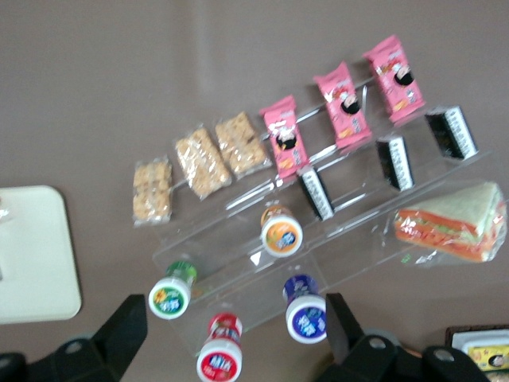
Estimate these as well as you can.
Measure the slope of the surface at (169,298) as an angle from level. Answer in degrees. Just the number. 3
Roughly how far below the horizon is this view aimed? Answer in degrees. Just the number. 81
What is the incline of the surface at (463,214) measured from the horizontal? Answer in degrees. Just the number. 82
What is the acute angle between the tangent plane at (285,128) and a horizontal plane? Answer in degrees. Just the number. 3
